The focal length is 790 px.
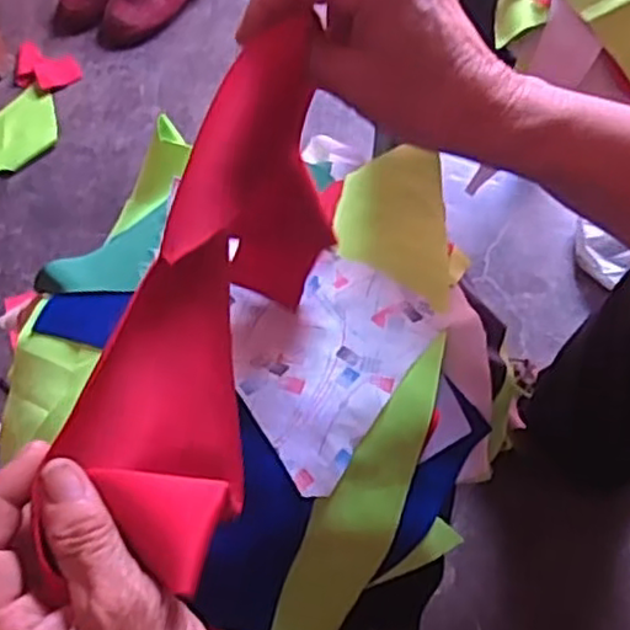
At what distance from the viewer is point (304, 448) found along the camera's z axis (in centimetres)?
46.9

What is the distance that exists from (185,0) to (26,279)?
49.4 cm

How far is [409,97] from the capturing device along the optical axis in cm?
34.5

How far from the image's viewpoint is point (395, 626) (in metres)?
0.521

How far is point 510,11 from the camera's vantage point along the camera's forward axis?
1.552 ft

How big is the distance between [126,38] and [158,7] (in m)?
0.063

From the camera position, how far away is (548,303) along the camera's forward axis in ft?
2.886

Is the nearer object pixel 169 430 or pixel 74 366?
pixel 169 430

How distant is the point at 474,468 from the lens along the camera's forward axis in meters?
0.531

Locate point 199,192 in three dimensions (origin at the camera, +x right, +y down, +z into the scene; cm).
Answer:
(-4.8, -5.0, 33.2)

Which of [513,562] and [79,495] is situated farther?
[513,562]

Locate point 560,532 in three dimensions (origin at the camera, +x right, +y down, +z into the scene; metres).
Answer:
(0.238, 0.212, 0.769)

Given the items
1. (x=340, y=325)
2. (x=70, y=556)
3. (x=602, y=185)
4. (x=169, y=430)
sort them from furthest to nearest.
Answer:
(x=340, y=325) > (x=602, y=185) > (x=169, y=430) > (x=70, y=556)

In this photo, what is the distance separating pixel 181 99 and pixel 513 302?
53.9cm

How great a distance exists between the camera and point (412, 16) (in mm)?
334

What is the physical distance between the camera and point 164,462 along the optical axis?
305 mm

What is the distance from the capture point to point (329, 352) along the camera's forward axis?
49.9 centimetres

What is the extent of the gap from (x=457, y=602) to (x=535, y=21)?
503 millimetres

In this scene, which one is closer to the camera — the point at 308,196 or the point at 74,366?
the point at 308,196

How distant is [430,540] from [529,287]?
466mm

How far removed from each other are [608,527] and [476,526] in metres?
0.126

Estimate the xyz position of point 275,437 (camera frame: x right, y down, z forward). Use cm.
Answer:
(-2.4, 7.4, 47.0)

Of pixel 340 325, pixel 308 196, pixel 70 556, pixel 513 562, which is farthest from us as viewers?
pixel 513 562
